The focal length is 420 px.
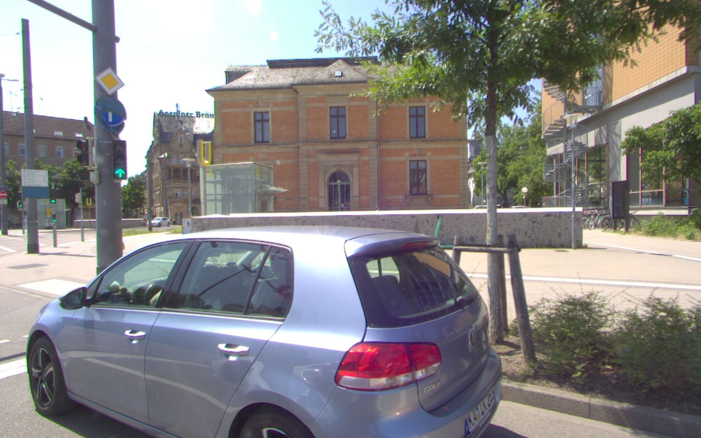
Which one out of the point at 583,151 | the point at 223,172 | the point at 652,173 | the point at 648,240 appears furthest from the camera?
the point at 583,151

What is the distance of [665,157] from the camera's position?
1878 cm

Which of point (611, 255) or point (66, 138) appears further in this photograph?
point (66, 138)

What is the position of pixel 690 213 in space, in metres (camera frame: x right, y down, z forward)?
(16.31, -0.27, 19.96)

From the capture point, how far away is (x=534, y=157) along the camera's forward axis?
63.1m

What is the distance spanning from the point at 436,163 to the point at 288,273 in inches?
1202

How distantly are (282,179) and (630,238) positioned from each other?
77.8 feet

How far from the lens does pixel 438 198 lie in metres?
32.7

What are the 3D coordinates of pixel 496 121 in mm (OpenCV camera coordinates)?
(1550, -994, 4455)

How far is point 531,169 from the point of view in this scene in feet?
200

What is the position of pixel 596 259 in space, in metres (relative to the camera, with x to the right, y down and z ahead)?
(6.63, 1.04, 11.25)

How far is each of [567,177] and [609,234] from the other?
327 inches

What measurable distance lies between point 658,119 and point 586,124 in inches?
315

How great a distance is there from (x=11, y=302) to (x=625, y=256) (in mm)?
14846

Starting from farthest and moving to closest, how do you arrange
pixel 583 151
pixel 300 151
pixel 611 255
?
pixel 300 151, pixel 583 151, pixel 611 255

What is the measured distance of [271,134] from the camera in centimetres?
3366

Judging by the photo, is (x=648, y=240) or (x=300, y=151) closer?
(x=648, y=240)

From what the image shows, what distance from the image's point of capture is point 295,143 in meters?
33.4

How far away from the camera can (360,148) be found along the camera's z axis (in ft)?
106

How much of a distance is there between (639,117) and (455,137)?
12.0 metres

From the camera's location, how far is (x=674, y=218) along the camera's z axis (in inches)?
843

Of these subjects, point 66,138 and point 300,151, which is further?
point 66,138

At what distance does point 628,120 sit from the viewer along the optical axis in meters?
25.3
